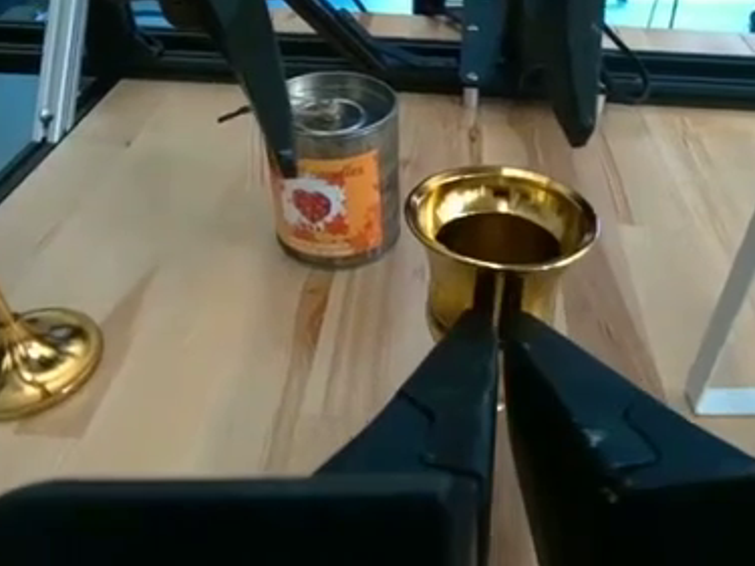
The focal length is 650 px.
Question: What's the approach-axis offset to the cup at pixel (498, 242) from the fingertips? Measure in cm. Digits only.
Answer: 1.4

